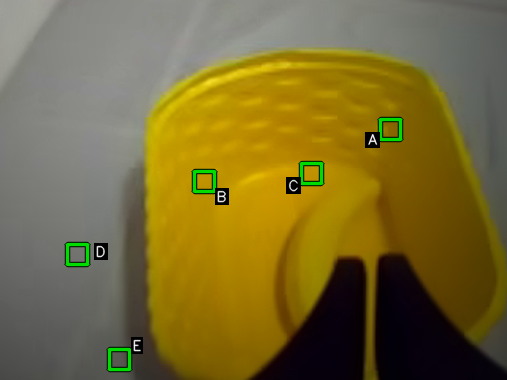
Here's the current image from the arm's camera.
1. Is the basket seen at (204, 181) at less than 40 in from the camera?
yep
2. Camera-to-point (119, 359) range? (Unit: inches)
16.7
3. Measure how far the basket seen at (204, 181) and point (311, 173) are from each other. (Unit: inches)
3.4
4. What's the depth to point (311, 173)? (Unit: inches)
19.1
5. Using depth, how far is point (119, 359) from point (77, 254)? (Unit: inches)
3.9
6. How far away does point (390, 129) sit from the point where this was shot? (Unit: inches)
17.1
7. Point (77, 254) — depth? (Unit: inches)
18.8
